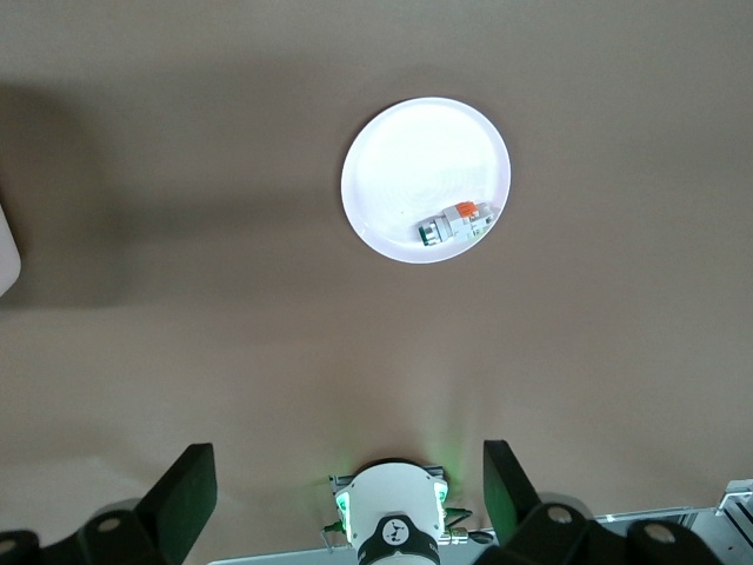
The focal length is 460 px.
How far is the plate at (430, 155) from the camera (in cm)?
50.6
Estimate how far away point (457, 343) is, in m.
0.625
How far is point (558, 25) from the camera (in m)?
0.440
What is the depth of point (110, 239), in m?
0.515
